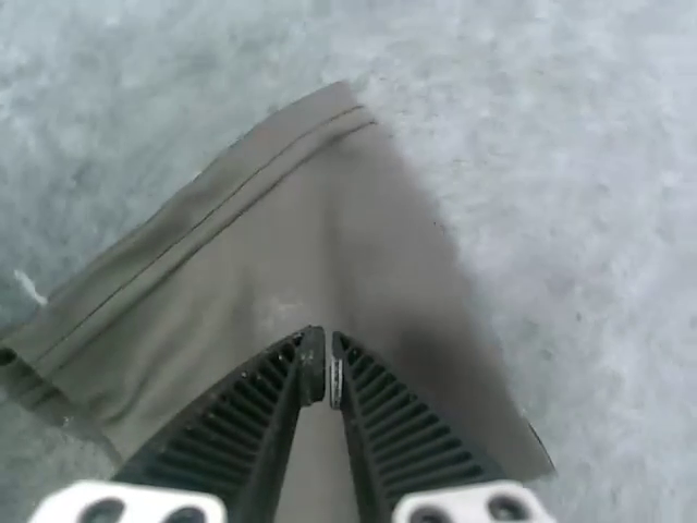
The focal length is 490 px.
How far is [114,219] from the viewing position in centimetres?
19.0

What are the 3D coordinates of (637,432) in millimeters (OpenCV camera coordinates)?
(137, 84, 243)

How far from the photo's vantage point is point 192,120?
19.3 centimetres

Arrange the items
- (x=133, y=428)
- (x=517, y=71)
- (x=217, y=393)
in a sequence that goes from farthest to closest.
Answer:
(x=517, y=71), (x=133, y=428), (x=217, y=393)

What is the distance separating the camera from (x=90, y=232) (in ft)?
0.620

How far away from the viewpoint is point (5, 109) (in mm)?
181

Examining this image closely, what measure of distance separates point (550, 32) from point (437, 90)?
0.195ft

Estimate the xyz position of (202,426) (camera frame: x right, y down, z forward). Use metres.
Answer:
(-0.029, 0.031, 0.092)

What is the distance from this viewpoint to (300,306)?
0.638ft

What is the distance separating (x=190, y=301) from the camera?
18.6 cm

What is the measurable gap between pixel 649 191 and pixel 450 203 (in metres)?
0.101

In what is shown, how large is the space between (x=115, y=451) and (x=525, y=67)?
0.231m

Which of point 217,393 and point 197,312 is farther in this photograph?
point 197,312

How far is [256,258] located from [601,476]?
0.197m

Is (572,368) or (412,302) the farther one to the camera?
(572,368)

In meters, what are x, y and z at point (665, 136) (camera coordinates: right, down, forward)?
(0.147, -0.060, 0.236)

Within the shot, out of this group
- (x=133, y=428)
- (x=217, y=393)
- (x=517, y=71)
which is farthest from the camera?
(x=517, y=71)

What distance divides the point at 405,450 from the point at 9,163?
0.181 meters

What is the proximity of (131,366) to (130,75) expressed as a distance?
0.360 ft

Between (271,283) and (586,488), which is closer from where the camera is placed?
(271,283)

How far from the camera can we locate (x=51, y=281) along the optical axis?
0.188m

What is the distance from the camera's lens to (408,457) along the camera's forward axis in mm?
88

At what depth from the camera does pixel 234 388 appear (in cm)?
10.5
